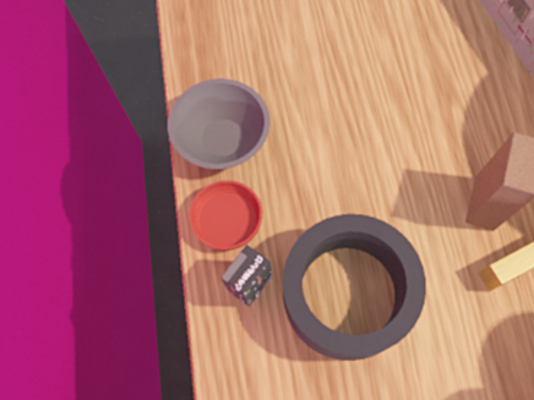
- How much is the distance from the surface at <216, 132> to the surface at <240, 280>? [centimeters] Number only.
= 15.6
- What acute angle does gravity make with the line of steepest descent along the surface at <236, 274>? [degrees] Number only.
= 90
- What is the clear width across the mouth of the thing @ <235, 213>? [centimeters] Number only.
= 5.5
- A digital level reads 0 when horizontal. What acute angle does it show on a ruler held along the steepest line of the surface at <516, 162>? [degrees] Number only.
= 0
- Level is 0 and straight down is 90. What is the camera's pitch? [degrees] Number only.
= 69
